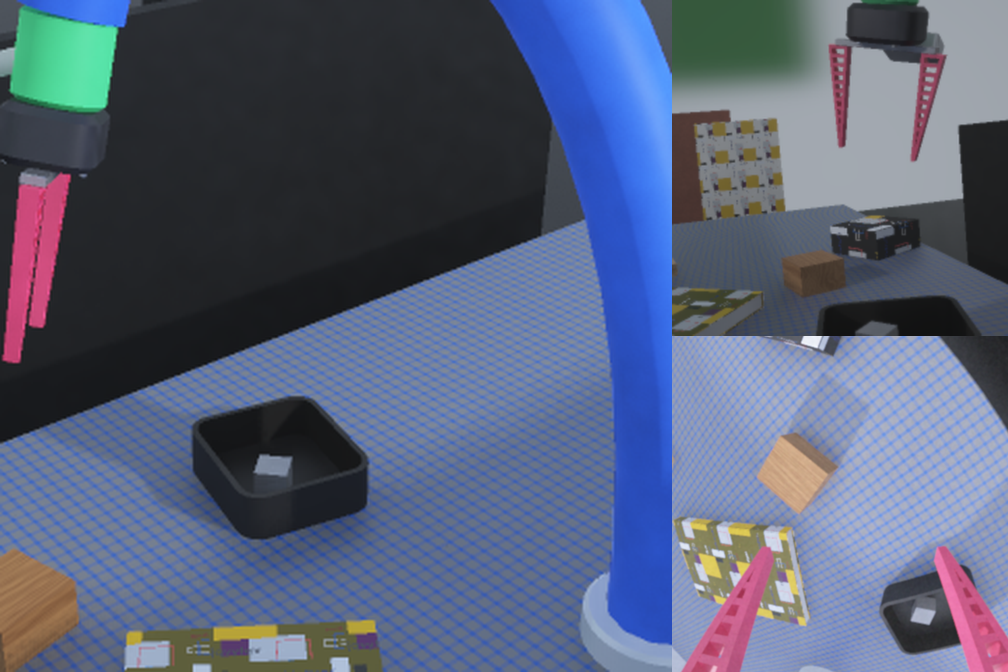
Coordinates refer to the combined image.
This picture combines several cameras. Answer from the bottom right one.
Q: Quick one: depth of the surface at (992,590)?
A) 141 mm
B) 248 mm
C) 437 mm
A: B
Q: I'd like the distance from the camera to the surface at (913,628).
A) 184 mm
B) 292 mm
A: B
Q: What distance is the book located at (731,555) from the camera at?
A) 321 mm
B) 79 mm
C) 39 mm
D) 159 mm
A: A
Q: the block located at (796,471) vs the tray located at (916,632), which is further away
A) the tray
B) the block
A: A
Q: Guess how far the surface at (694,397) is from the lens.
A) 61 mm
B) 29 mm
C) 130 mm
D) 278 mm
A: D
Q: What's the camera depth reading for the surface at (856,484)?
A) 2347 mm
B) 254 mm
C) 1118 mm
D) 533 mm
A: B
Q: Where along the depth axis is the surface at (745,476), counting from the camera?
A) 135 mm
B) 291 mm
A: B
